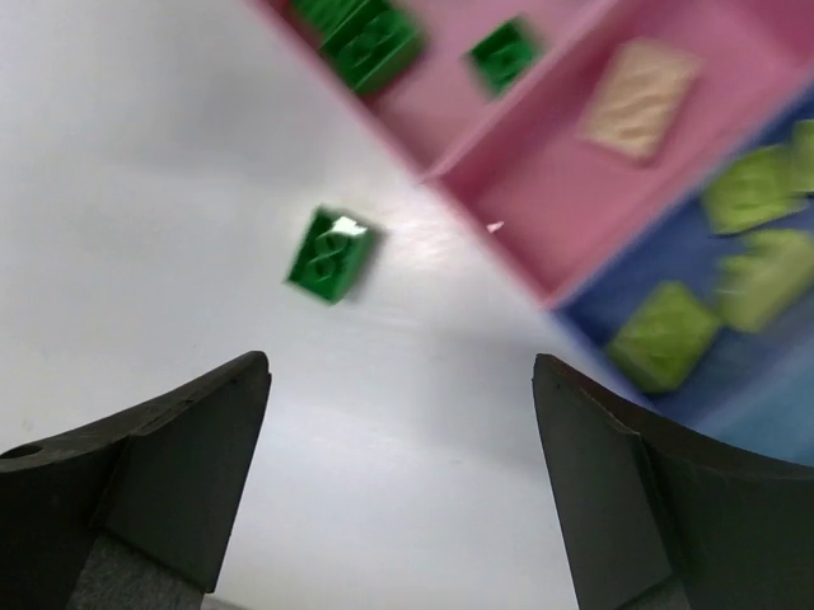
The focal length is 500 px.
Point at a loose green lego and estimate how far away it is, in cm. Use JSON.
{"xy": [331, 254], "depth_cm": 27.4}
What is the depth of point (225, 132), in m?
0.30
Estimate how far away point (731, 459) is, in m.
0.07
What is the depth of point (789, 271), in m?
0.22
